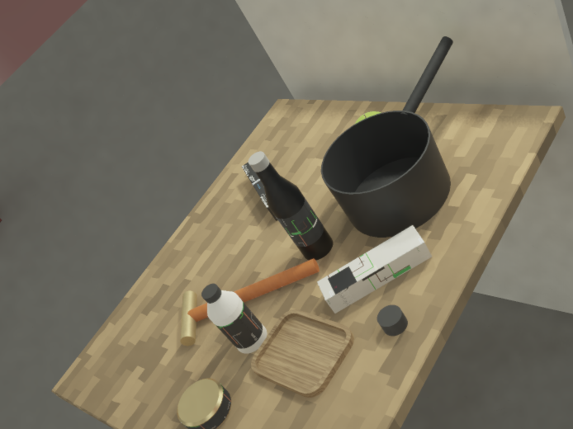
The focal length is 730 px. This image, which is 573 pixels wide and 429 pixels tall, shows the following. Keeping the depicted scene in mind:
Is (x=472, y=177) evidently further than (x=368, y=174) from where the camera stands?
No

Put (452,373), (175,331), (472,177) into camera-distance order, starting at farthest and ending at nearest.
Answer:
(452,373) > (175,331) > (472,177)

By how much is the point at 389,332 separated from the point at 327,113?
2.119 feet

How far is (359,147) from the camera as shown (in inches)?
52.74

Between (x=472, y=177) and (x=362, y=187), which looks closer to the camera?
(x=472, y=177)

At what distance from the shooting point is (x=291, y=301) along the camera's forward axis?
49.27 inches

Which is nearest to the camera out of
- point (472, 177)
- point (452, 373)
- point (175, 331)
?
point (472, 177)

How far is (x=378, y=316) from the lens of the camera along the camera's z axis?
1.10 meters

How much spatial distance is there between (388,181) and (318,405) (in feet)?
1.49

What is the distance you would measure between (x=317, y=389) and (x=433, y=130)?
0.57 m

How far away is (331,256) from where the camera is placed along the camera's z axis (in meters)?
1.28

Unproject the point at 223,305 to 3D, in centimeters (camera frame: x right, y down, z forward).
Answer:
(-10.0, 14.5, 115.4)

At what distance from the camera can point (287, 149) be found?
157.3cm

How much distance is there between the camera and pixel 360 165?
1358 mm

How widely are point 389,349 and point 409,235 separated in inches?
7.64

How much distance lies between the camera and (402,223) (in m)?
1.22

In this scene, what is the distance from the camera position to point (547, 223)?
1.63 meters

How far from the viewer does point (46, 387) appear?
268.3 cm

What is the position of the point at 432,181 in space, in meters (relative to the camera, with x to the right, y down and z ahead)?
(0.241, -0.055, 1.199)

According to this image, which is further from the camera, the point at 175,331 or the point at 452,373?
the point at 452,373

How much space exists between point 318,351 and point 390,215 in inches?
10.05

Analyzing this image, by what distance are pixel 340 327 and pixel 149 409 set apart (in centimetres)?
36.6

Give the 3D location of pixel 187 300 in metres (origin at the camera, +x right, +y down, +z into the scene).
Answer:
(-0.184, 0.160, 1.345)
